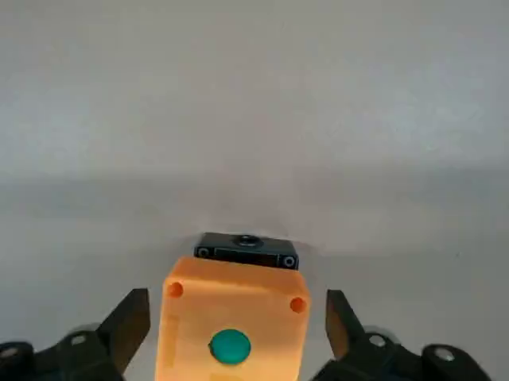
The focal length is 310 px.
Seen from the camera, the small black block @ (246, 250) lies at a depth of 20 centimetres.
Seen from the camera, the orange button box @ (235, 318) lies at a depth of 15 centimetres.
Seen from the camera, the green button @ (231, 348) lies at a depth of 16 centimetres.
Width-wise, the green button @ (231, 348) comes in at 2 centimetres.
